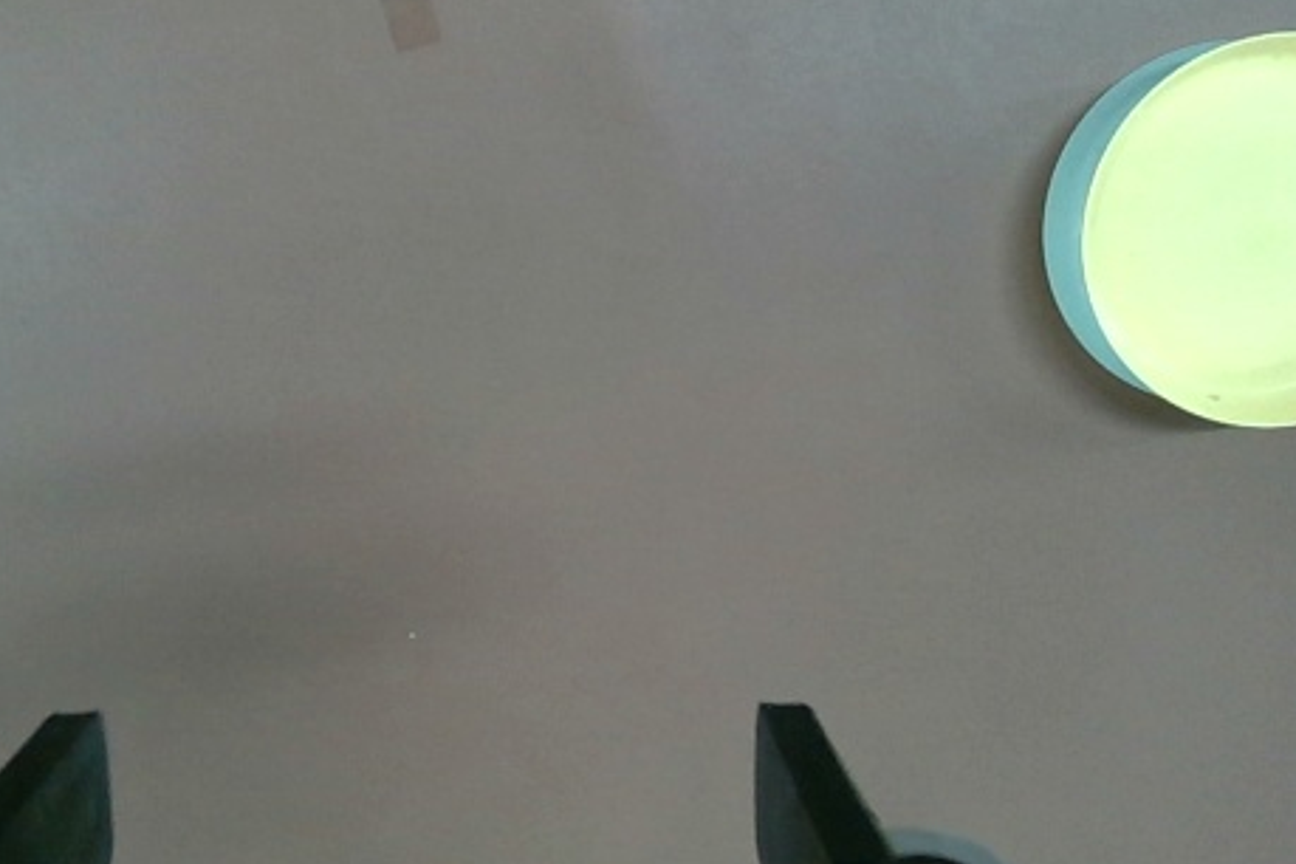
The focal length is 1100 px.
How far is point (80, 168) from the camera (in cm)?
55.6
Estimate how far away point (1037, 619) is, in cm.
57.0
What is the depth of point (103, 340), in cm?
56.6
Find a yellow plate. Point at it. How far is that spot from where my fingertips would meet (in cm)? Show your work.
Where the fingertips would meet: at (437, 728), depth: about 16.4 cm
Yellow plate: at (1240, 232), depth: about 53.5 cm
Ahead = object depth - fingertip depth = 53.5 - 16.4 = 37.1 cm
Right of the fingertips: about 37.3 cm
Down from the fingertips: about -10.2 cm
Straight-line distance = sqrt(ahead^2 + right^2 + down^2) = sqrt(37.1^2 + 37.3^2 + (-10.2)^2) = 53.6 cm
